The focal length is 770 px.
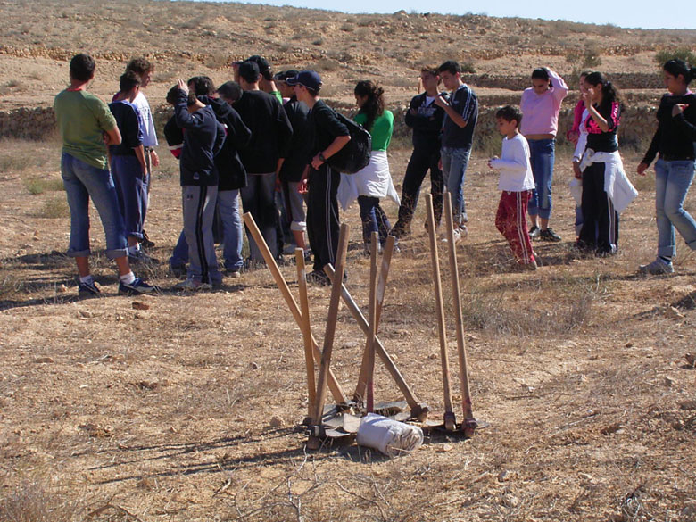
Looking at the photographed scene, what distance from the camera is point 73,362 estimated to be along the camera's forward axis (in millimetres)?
4426

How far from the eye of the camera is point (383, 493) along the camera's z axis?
9.34 feet

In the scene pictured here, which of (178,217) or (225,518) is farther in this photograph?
(178,217)

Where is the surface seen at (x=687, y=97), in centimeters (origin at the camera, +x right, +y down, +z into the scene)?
(254, -122, 578)

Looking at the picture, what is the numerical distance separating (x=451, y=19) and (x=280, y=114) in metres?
45.1

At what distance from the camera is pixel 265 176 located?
6.50 m

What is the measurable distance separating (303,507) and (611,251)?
489 cm

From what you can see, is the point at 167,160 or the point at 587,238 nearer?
the point at 587,238

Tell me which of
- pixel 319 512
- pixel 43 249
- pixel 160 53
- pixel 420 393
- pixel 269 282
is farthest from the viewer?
pixel 160 53

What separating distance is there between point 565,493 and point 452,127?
4.88m

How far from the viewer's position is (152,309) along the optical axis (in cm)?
555

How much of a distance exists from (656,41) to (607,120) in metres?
42.8

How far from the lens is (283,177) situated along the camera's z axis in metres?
6.75

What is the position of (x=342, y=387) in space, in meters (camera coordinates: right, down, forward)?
(-0.03, 0.66, 4.03)

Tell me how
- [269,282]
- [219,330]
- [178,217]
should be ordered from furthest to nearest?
1. [178,217]
2. [269,282]
3. [219,330]

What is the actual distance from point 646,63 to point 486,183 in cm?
2238

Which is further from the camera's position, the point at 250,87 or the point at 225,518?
the point at 250,87

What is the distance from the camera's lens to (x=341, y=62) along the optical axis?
3378 cm

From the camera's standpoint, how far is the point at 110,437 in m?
3.48

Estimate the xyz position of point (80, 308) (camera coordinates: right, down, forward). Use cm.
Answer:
(-192, 34, 554)

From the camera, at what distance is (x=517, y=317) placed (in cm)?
504

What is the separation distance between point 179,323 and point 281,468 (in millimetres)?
2289

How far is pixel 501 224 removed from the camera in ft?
21.2
